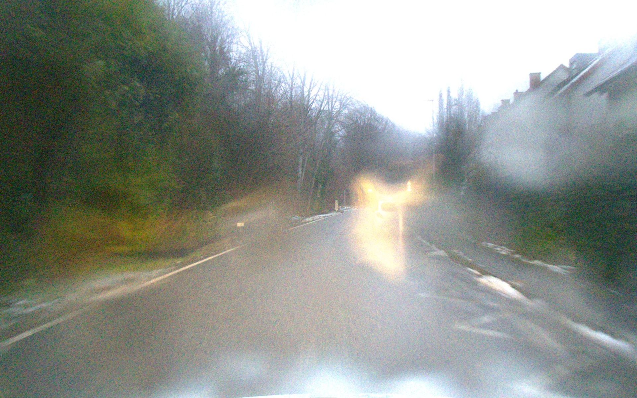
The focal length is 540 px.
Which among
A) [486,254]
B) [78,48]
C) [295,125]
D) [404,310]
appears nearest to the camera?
[404,310]

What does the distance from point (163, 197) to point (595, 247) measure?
41.2 feet

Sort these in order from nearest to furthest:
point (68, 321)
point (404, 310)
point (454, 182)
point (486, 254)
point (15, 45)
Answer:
point (68, 321) < point (404, 310) < point (15, 45) < point (486, 254) < point (454, 182)

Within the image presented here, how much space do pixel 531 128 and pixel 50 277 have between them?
86.6ft

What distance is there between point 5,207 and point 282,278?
206 inches

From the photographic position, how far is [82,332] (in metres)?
6.26

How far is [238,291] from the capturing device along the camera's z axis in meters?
8.78

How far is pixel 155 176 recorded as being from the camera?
14498 millimetres

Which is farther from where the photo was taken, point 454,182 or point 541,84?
point 541,84

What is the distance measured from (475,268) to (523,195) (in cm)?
227

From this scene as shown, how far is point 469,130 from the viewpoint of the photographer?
3416cm

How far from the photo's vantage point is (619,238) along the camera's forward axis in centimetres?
815

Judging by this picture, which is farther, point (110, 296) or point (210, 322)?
point (110, 296)

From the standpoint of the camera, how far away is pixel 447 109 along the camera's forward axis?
33.6 m

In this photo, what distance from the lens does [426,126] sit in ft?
111

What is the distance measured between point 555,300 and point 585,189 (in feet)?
7.82

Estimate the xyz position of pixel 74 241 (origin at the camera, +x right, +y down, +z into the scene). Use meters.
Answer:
(-5.12, 0.89, 10.99)

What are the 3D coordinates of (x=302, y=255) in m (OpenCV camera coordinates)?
(-0.57, 1.50, 14.25)

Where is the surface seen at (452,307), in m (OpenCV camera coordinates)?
(1.86, 1.54, 7.72)

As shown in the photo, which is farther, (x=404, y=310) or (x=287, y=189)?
(x=287, y=189)

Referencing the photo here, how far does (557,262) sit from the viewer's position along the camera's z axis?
11542mm

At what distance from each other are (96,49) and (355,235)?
1373cm

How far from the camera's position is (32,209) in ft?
33.5
